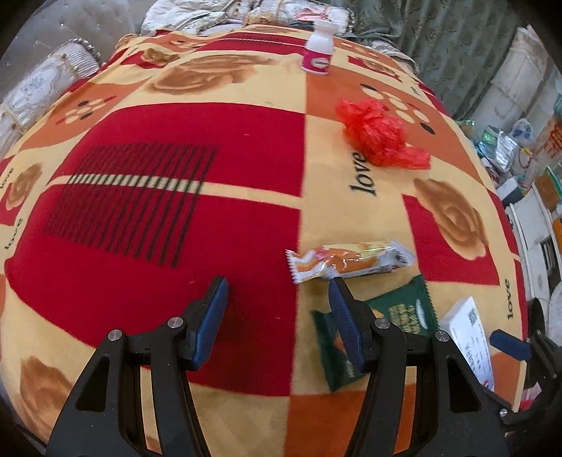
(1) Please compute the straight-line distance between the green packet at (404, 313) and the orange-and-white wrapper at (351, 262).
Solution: Around 5.3 cm, point to point.
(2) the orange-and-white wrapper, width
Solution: roughly 2.1 cm
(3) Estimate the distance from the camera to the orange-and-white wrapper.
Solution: Close to 12.1 cm.
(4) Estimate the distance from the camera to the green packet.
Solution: 11.7 cm.
